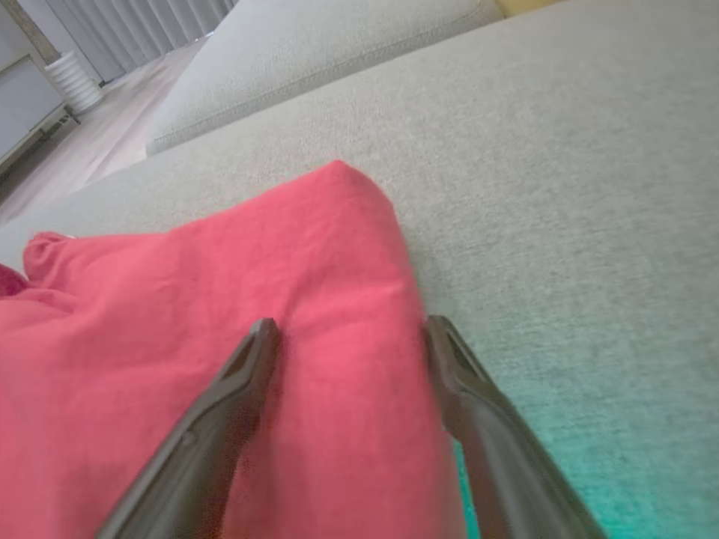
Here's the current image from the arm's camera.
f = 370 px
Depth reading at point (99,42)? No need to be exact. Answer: About 323 centimeters.
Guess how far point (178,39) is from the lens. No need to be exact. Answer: About 325 centimeters.
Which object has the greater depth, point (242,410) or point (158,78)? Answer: point (158,78)
